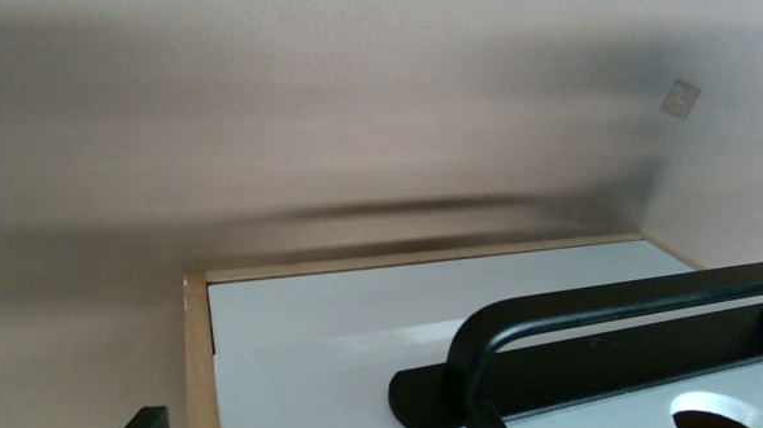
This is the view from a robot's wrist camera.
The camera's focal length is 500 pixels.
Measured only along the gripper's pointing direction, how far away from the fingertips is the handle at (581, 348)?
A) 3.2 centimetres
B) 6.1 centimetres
B) 6.1 centimetres
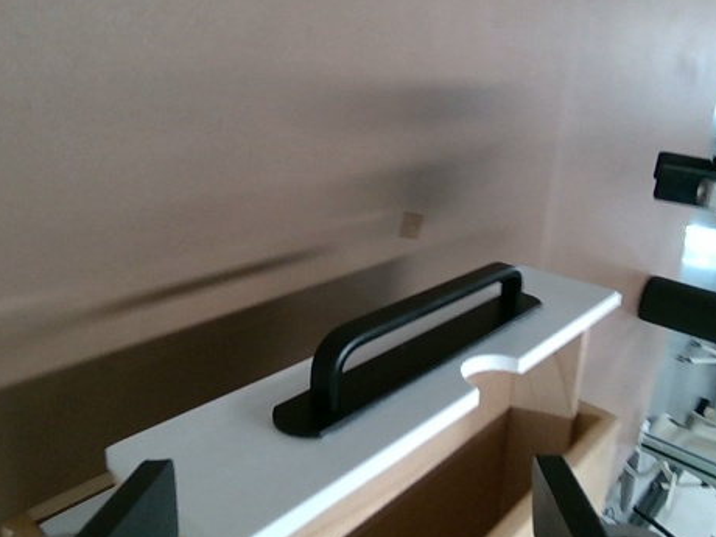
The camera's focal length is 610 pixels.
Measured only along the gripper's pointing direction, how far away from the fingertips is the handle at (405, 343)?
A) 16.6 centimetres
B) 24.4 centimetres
A) 16.6 centimetres
